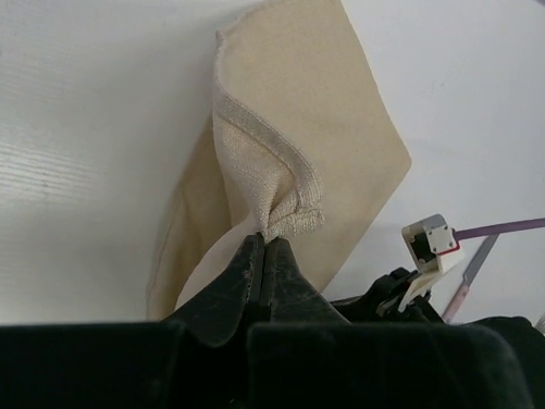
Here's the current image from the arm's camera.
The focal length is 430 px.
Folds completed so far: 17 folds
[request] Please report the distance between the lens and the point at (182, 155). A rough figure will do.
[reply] I'd say 39 cm.
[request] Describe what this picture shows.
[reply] A black gripper holds part of a beige cloth over a white surface, with a knife and another robotic device off to the right.
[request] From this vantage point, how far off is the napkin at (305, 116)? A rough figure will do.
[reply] 44 cm or so.
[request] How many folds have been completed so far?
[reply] 17 folds
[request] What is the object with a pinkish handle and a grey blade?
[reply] A knife
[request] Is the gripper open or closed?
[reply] Closed, pinching the fabric
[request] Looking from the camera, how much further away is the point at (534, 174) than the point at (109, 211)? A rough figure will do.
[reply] Approximately 29 cm.
